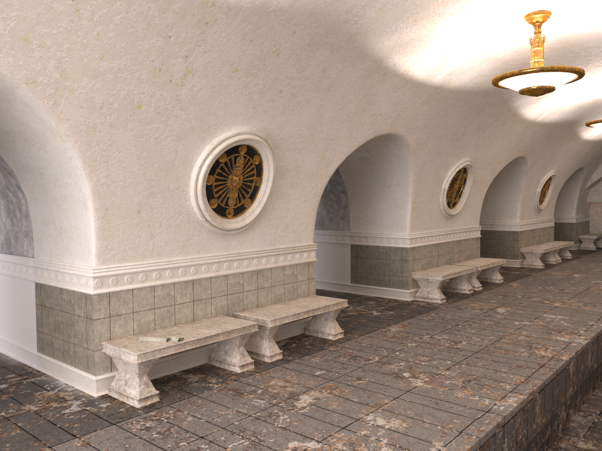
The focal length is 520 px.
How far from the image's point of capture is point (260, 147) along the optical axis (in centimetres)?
600

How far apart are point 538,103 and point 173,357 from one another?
27.8ft

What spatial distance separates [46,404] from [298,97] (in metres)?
4.08

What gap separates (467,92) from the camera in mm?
8279

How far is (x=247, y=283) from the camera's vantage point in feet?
21.0

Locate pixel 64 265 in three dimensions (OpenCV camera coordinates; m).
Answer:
(-2.38, 0.40, 5.23)

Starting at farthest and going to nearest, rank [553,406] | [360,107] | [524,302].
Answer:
[524,302] → [360,107] → [553,406]

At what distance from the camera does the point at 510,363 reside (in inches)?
229

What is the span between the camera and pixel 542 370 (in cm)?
555

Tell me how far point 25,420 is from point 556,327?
666cm

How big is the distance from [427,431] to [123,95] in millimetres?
3799

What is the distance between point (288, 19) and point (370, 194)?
5244mm

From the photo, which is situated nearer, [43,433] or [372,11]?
[43,433]

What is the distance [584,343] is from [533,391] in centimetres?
208

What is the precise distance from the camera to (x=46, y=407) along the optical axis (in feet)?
15.3

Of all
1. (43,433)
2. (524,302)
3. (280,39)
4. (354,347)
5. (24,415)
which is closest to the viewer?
(43,433)

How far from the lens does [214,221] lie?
5815 millimetres

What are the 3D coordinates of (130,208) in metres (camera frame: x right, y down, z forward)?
(-1.67, -0.16, 5.11)

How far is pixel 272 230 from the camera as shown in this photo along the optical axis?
6.71 metres

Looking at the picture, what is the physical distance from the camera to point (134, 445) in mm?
3933

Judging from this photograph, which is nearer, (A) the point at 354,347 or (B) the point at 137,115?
(B) the point at 137,115

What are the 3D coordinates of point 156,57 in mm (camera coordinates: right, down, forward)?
(-1255, -1460, 4534)

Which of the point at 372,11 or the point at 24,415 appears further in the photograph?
the point at 372,11
